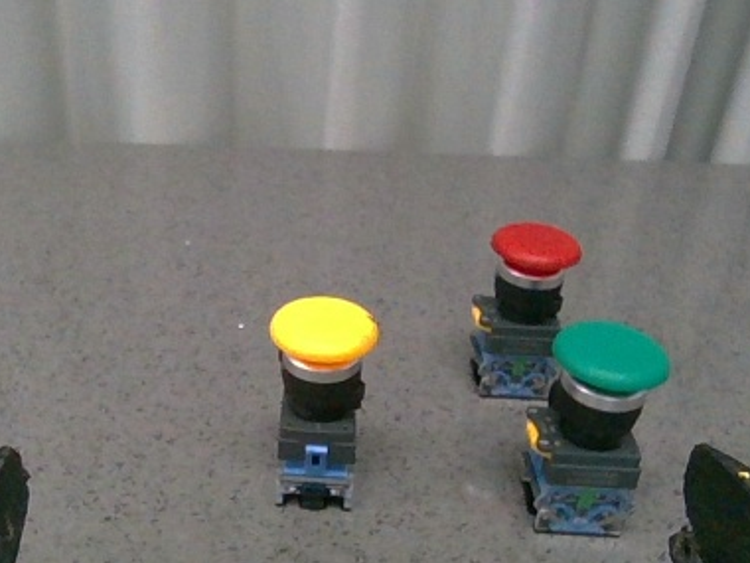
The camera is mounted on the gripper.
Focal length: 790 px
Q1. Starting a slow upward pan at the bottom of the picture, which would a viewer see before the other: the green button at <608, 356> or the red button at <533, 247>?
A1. The green button.

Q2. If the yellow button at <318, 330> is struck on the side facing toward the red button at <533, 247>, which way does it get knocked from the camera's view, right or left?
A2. Left.

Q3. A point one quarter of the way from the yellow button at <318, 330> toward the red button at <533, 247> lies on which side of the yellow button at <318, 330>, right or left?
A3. Right.

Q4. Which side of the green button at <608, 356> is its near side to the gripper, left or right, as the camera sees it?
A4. Left.

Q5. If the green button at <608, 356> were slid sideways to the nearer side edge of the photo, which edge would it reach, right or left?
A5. Right.

